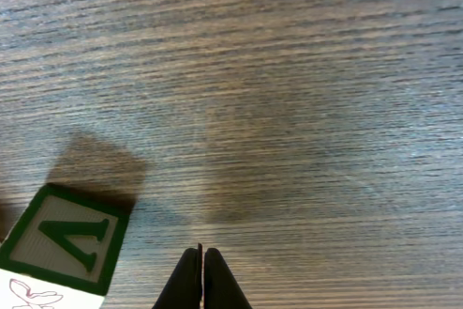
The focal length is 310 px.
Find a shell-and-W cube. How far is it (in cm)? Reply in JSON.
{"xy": [52, 268], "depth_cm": 8.3}
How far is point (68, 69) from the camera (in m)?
0.07
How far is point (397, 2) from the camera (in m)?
0.06
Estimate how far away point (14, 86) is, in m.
0.08
